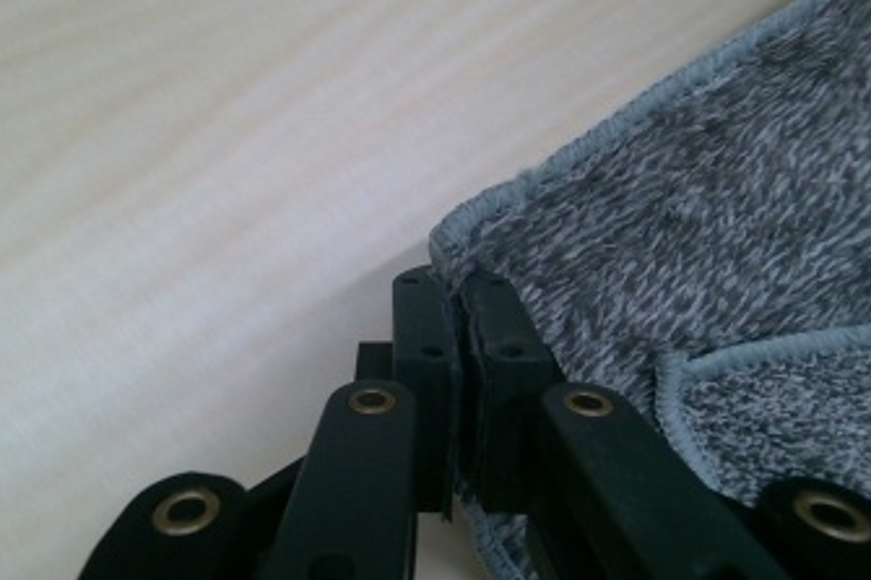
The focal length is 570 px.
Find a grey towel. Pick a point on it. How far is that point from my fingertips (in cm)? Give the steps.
Where the fingertips would meet: pixel (448, 323), depth ≈ 11.4 cm
Grey towel: pixel (734, 219), depth ≈ 16.1 cm
Forward = object depth - fingertip depth = 16.1 - 11.4 = 4.7 cm
Right of the fingertips ≈ 8.6 cm
Down from the fingertips ≈ -2.7 cm
Total distance = sqrt(forward^2 + right^2 + down^2) = sqrt(4.7^2 + 8.6^2 + (-2.7)^2) = 10.2 cm
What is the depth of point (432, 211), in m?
0.15
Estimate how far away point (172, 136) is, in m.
0.16
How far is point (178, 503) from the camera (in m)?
0.06
